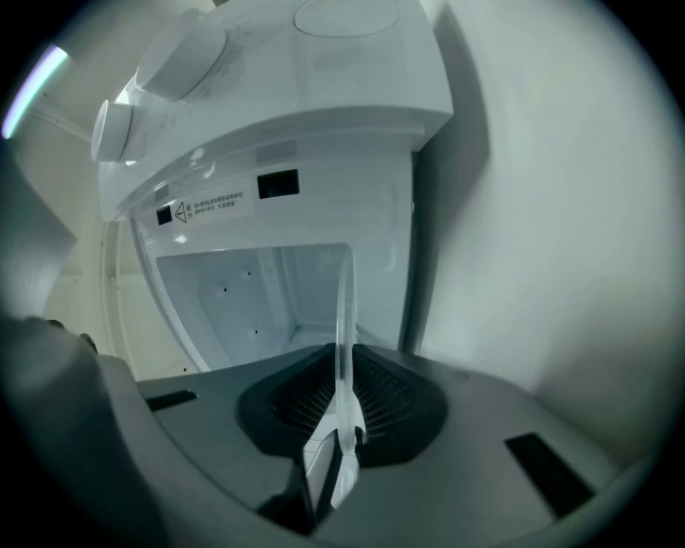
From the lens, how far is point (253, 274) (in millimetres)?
281

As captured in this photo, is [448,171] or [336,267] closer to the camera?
[448,171]

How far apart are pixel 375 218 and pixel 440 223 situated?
3.8cm

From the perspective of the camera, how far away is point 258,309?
29.2 cm

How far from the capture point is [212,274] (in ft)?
0.57

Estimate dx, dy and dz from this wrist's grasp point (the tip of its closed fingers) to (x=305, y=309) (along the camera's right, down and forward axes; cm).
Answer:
(-9.5, 4.9, 30.2)

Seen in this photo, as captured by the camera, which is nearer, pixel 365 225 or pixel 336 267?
pixel 365 225

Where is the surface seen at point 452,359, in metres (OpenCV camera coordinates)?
(0.054, 0.045, 0.067)

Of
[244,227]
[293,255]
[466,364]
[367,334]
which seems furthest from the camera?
[293,255]

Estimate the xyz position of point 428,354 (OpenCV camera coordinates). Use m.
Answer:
(0.056, 0.056, 0.094)

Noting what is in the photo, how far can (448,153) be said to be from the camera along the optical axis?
0.193 ft

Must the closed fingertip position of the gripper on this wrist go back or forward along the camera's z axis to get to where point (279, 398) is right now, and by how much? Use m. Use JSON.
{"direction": "back", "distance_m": 0.052}

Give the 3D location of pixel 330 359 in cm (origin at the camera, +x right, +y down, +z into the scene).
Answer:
(-0.9, 5.5, 9.4)

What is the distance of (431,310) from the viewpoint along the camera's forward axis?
93 mm

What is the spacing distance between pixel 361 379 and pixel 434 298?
2.71 inches

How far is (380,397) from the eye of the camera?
0.245 ft

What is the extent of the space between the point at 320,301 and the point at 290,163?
0.36 meters

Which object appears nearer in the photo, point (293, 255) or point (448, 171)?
point (448, 171)

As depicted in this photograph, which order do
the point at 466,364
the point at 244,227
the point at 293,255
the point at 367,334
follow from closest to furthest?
1. the point at 466,364
2. the point at 244,227
3. the point at 367,334
4. the point at 293,255

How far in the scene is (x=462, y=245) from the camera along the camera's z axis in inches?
2.41

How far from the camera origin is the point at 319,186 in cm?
6.8

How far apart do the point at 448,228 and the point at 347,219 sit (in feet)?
0.17

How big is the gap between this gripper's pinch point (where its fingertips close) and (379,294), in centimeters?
5.1

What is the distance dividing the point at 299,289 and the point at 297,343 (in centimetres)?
13.3

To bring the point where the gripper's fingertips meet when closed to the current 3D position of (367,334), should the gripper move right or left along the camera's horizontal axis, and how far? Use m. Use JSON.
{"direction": "right", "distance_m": 0.022}

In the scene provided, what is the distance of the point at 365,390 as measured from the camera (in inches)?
3.44

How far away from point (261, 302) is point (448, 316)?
0.32 meters
